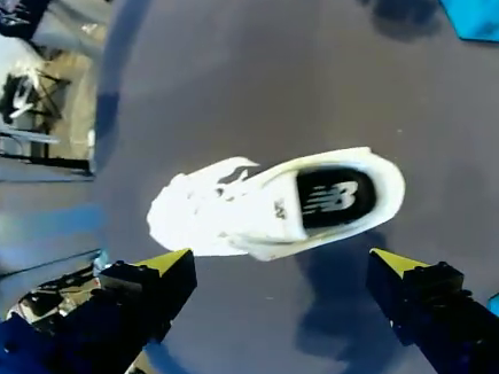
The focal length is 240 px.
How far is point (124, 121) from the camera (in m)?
0.339
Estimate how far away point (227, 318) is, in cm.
29.8
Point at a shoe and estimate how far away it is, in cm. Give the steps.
Position in the image: (234, 207)
Opposite edges: (273, 167), (280, 256)
Size in the image = sqrt((280 - 273)^2 + (256 - 167)^2) = 89 px
True size: about 7.4 cm
Depth = focal length * true size / size in the image = 240 * 7.4 / 89 = 20.0 cm
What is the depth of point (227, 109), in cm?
30.8
